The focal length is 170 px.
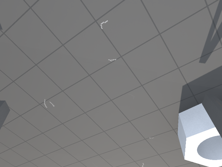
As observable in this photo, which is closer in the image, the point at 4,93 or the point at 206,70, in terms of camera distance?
the point at 206,70

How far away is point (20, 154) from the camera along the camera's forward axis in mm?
167

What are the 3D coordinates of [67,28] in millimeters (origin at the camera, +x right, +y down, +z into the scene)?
(-23, -29, 91)

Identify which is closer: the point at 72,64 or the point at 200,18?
the point at 200,18

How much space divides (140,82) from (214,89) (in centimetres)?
4.5

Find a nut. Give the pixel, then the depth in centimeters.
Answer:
(196, 132), 10.0 centimeters

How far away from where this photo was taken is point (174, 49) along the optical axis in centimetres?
9.2

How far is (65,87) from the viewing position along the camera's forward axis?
0.374 feet

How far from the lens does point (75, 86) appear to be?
11.3 centimetres

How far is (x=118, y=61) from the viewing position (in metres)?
0.100

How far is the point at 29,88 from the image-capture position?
11.8 cm

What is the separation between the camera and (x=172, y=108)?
4.59 inches

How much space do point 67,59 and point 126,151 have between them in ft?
0.311

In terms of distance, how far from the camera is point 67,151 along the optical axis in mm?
157

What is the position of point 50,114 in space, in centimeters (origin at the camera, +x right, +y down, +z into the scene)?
(-4.6, 2.4, 13.1)

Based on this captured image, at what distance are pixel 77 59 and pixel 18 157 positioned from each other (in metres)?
0.134

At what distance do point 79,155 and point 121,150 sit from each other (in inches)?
1.62

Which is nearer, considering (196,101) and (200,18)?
(200,18)
